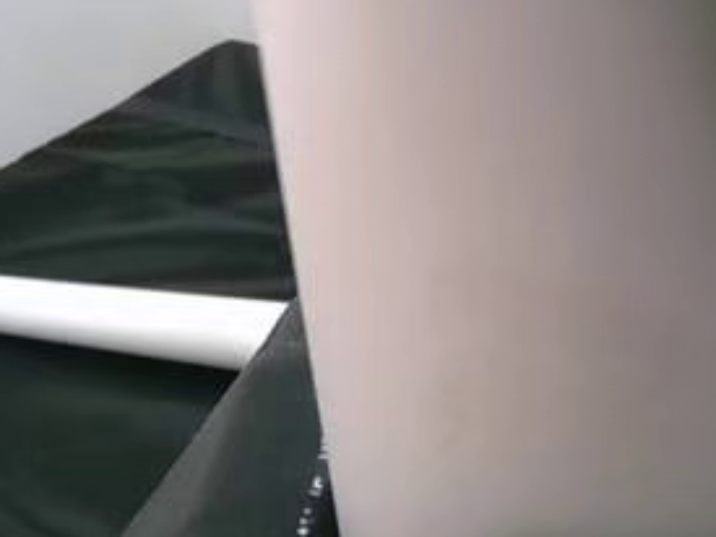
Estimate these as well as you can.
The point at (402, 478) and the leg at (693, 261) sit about 19 mm from each other.
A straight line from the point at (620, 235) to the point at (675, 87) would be 8 mm long.
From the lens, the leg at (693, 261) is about 48 mm away.
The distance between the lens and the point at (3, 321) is 518 mm.
